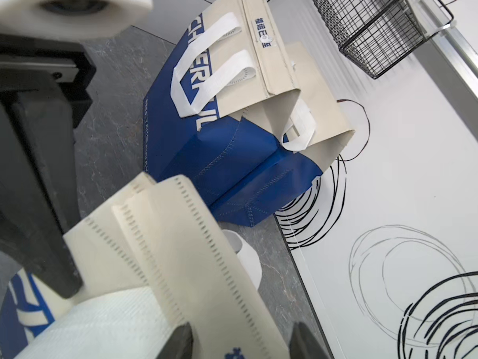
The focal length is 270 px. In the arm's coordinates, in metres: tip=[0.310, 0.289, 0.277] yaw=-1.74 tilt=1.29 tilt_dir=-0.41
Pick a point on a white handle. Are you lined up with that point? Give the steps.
White handle: at (83, 334)
Spot straight below the gripper: (236, 338)
Gap right in the picture ≈ -0.043 m
Gap up in the picture ≈ 0.003 m
Picture right, in the arm's axes = (cos(yaw), sin(yaw)) = (cos(-1.74), sin(-1.74)) = (-0.168, -0.986)
Picture up, in the arm's axes = (-sin(yaw), cos(yaw)) = (0.986, -0.168)
Move = gap right × picture right + gap up × picture up = -0.043 × (-0.168, -0.986) + 0.003 × (0.986, -0.168) = (0.010, 0.042) m
New position = tip + move = (0.310, 0.289) + (0.010, 0.042) = (0.320, 0.331) m
Length of the move = √(0.010² + 0.042²) = 0.043 m
Lined up (within 0.02 m)? 0.043 ≥ 0.02, so no
